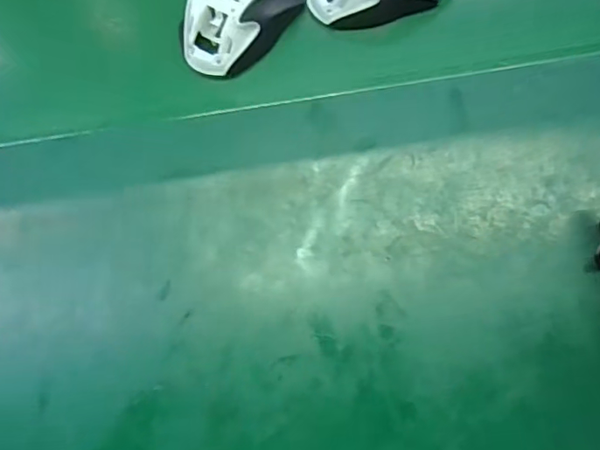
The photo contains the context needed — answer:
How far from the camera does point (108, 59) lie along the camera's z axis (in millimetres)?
1019

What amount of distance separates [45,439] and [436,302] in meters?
0.270

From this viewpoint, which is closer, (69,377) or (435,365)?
(435,365)

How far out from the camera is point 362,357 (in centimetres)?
33.3

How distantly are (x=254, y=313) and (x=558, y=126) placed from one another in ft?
0.835

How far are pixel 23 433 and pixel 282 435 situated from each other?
0.170 m

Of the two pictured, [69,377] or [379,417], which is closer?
[379,417]

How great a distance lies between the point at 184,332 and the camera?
0.357 m

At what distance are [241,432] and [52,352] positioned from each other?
0.464 feet

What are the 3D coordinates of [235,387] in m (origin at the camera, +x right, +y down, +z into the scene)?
(-0.041, 0.107, 0.340)

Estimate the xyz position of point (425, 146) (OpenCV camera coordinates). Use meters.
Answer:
(0.092, -0.056, 0.369)

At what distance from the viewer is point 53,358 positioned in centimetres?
36.8

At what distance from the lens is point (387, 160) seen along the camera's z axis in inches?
14.59

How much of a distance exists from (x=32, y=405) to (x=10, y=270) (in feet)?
0.315

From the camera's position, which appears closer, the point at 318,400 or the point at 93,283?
the point at 318,400

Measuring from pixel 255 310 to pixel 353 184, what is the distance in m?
0.112

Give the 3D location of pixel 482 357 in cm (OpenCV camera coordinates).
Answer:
(11.9, 8.6, 31.7)

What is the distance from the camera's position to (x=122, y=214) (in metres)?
0.385

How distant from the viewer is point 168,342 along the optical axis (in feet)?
1.169

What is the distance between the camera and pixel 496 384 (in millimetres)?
311

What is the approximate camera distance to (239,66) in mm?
415
